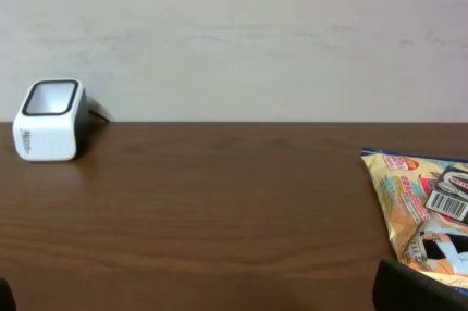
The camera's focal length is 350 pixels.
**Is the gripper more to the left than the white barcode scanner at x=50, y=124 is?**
no

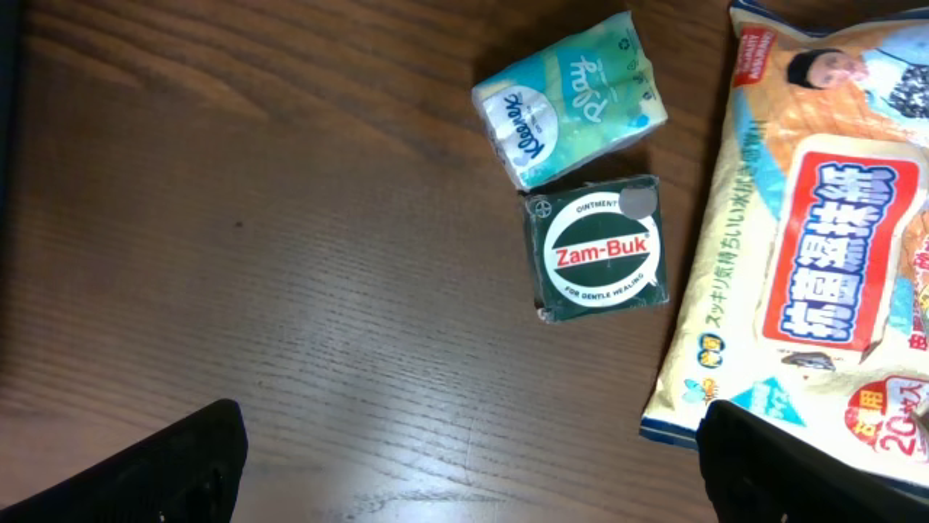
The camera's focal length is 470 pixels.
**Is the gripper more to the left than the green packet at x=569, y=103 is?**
yes

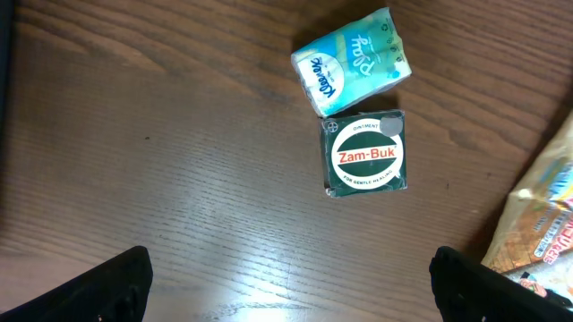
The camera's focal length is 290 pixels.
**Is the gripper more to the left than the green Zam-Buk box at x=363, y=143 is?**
yes

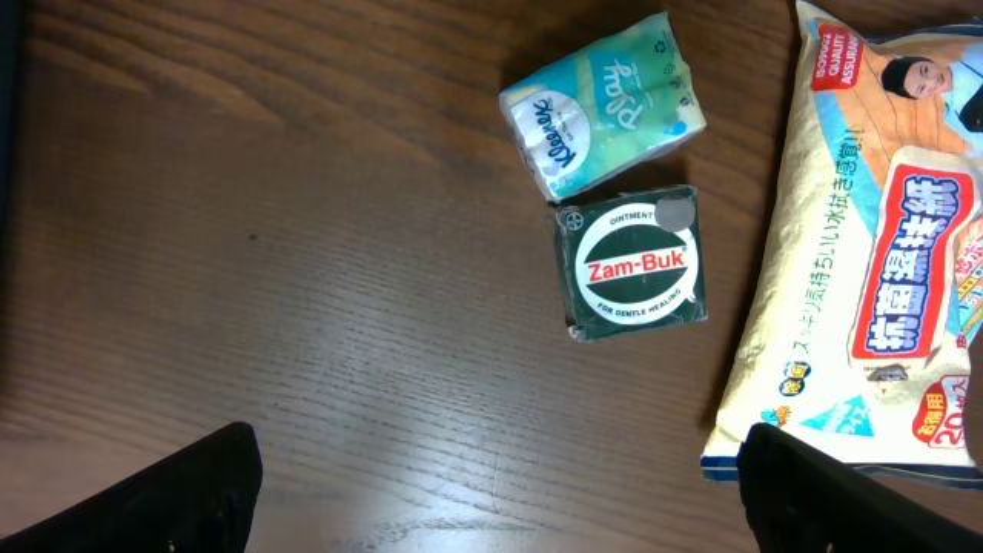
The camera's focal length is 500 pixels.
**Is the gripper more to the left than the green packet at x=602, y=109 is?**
yes

